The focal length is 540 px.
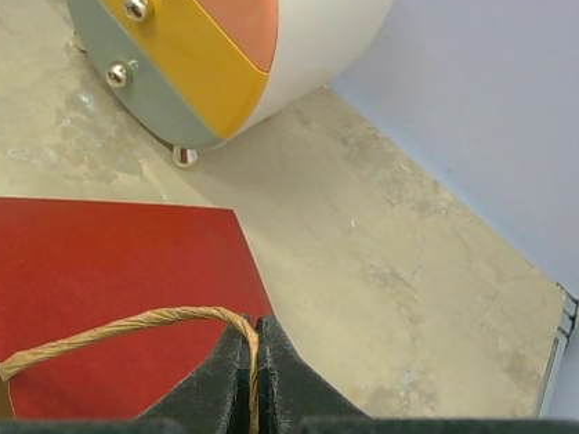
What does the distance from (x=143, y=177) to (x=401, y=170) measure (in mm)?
319

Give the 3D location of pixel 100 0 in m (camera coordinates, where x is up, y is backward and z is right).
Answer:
(0.177, -0.453, -0.156)

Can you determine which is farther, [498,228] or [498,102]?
[498,228]

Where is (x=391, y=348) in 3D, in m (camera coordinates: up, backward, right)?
(-0.134, -0.545, 0.103)

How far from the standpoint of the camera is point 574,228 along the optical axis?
66.3cm

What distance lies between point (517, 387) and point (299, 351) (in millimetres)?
272

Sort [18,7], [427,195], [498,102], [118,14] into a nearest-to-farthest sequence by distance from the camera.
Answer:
[118,14]
[18,7]
[498,102]
[427,195]

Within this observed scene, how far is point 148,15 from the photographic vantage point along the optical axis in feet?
1.36

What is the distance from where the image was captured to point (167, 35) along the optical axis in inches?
16.51

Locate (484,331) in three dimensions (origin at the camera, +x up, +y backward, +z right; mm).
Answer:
(-129, -614, 219)

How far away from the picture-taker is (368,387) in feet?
1.68

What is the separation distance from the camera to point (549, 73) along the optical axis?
566mm

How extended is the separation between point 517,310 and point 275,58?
452 mm

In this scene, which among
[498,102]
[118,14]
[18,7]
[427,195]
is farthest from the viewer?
[427,195]

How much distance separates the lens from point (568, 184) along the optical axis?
630 millimetres

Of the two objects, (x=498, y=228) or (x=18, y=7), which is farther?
(x=498, y=228)

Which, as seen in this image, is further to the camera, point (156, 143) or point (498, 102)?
point (498, 102)

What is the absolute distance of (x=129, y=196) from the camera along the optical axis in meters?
0.49

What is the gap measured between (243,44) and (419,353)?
355 millimetres

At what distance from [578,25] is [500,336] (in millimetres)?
326

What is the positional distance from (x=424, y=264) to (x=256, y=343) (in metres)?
0.53

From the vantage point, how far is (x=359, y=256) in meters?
0.58

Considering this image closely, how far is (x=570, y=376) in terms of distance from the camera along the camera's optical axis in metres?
0.67
